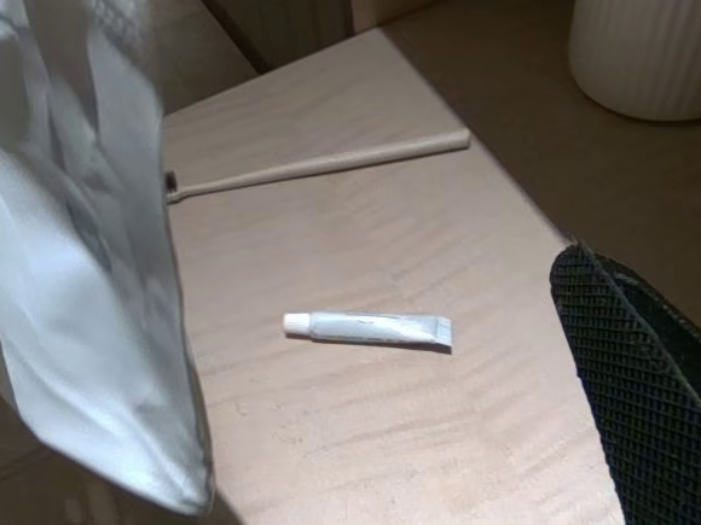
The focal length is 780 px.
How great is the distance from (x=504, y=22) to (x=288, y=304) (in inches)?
8.95

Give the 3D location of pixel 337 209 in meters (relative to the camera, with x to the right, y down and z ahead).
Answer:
(-0.008, -0.028, 0.420)

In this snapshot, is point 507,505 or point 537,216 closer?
point 507,505

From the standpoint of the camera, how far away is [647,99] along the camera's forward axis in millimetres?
425

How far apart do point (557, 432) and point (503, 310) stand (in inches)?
2.44

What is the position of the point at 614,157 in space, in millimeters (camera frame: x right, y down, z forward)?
(129, -52, 426)

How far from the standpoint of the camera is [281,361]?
369 millimetres

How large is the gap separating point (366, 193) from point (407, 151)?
0.03 m

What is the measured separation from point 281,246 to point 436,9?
0.20 meters

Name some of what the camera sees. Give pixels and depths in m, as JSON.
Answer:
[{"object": "thin beige stick", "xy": [317, 165], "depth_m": 0.433}, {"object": "small white tube", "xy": [369, 328], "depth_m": 0.367}]

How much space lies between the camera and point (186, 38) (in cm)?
171.3

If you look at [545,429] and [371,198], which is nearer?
[545,429]

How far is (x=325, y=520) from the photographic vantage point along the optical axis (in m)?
0.32

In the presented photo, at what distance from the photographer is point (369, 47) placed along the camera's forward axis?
0.49m

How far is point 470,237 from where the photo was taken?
40.2 centimetres

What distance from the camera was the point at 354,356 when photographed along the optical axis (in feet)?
1.21

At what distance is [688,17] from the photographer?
1.265 feet

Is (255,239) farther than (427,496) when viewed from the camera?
Yes
